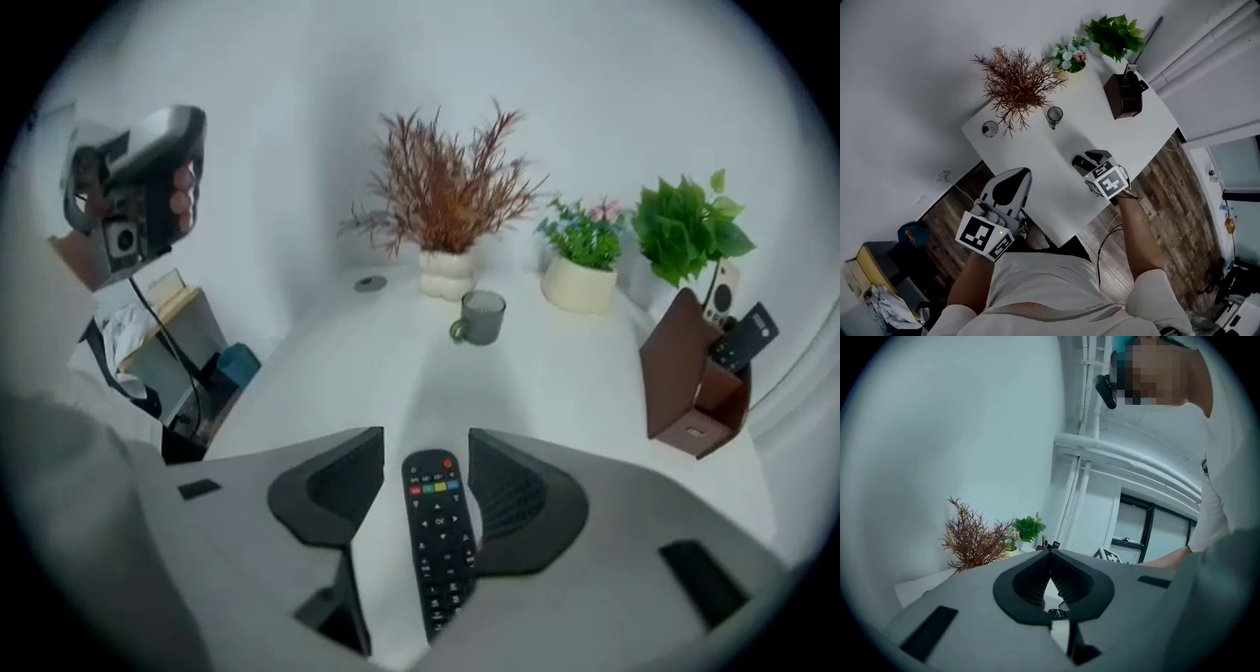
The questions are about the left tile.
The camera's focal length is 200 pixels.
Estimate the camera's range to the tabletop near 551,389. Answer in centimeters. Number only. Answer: 20.0
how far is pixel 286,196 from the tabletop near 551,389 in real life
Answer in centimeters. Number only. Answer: 69.0
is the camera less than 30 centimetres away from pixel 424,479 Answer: yes
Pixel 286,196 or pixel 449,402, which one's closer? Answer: pixel 449,402
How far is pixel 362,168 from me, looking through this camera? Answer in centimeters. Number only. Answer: 34.4
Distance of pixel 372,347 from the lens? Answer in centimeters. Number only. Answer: 26.8
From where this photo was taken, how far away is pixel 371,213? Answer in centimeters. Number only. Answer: 40.4
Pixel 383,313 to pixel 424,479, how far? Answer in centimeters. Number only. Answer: 24.7
